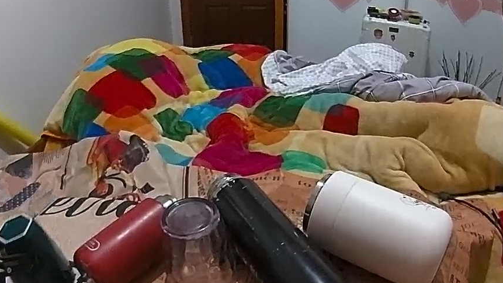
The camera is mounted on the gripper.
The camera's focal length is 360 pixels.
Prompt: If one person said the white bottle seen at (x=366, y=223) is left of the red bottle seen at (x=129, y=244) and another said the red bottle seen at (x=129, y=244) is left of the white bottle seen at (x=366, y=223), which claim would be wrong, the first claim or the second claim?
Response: the first claim

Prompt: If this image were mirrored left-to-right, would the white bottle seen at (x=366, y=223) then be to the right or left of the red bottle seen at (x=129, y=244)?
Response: left

